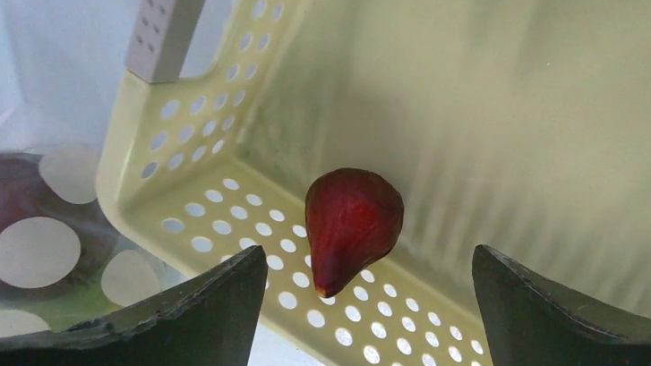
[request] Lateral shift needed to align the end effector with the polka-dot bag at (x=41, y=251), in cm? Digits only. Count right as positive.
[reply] -13.6
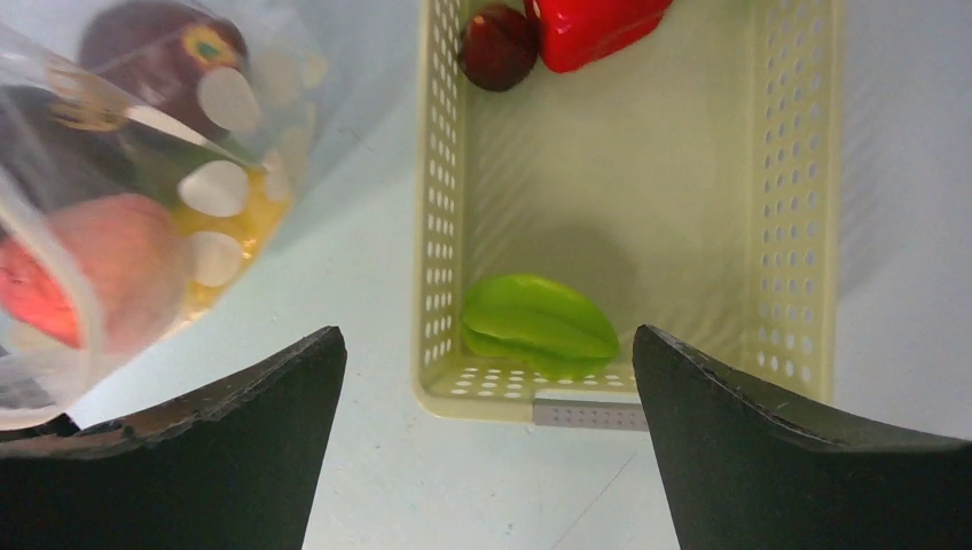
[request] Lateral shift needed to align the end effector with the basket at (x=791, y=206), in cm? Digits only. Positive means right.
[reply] 16.7
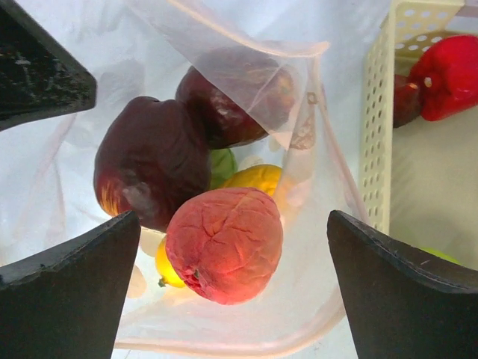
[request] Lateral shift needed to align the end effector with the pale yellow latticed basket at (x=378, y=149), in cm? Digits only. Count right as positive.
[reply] 12.9
